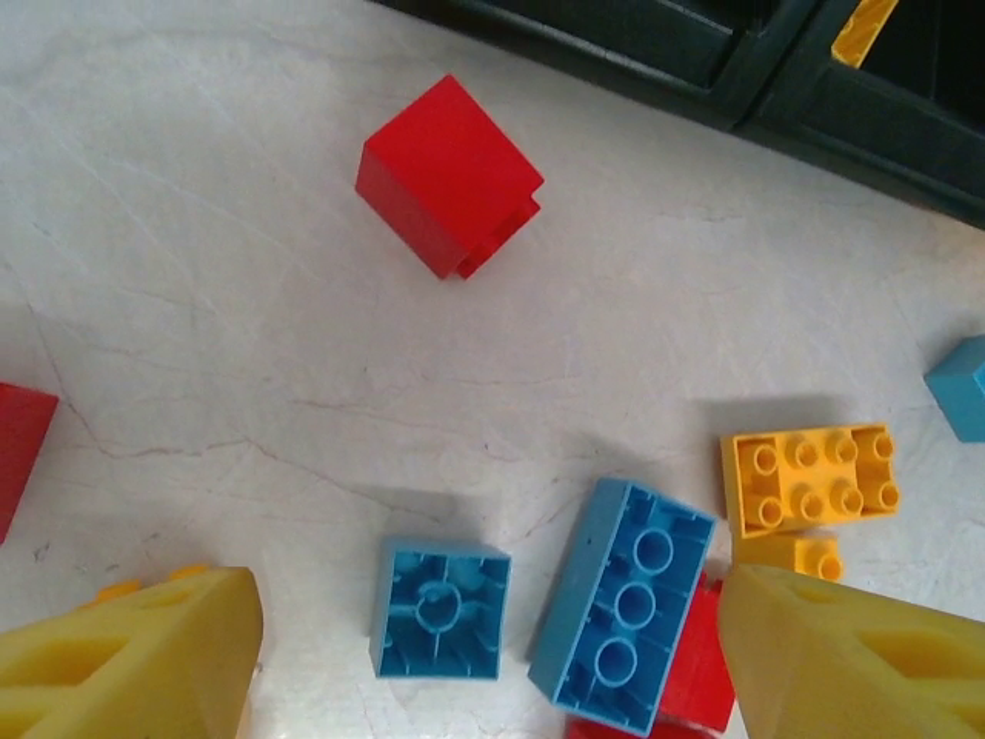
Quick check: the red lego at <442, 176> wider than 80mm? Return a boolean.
False
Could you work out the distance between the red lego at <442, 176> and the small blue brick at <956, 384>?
Somewhere around 211mm.
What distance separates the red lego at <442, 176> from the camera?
Somewhere near 156mm.
